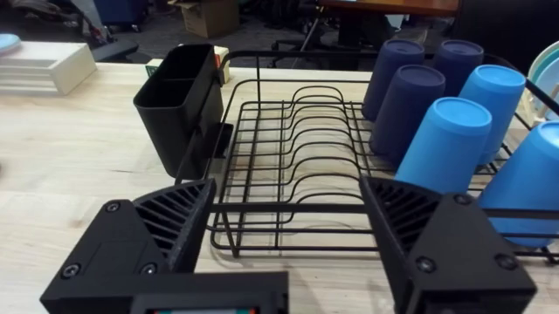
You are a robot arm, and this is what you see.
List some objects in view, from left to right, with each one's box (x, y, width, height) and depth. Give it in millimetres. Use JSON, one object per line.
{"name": "white box", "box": [0, 42, 96, 53], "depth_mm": 560}
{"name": "black utensil holder", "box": [134, 44, 90, 136], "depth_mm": 379}
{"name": "cardboard box", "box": [146, 46, 84, 37], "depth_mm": 563}
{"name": "cardboard box", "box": [169, 0, 70, 38], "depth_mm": 3034}
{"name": "black wire dish rack", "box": [207, 51, 311, 206], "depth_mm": 443}
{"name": "dark blue plastic cup", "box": [362, 39, 62, 82], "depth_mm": 400}
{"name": "dark blue plastic cup", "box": [369, 65, 76, 102], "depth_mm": 334}
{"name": "light blue plastic cup", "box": [395, 98, 97, 96], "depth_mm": 295}
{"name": "dark blue plastic cup", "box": [433, 40, 51, 57], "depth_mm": 397}
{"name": "light blue plastic cup", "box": [459, 65, 67, 100], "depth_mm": 335}
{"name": "light blue plastic cup", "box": [479, 121, 80, 127], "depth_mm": 276}

